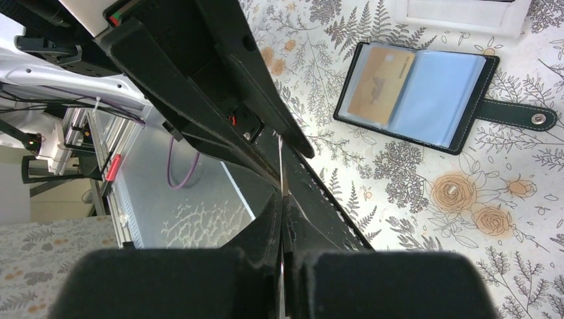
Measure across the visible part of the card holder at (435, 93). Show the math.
Physical span ≈ 10.3 cm
Opposite edges: (441, 150), (452, 52)
Span in the image = √((452 − 441)² + (150 − 52)²) = 99 px
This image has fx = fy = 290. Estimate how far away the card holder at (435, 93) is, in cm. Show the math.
Depth = focal length × physical span / span in the image = 290 × 10.3 / 99 = 30.2 cm
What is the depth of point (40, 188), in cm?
222.9
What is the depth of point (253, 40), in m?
0.168
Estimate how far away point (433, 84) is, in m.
0.307
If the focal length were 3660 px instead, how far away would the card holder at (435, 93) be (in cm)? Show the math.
Depth = focal length × physical span / span in the image = 3660 × 10.3 / 99 = 380.8 cm
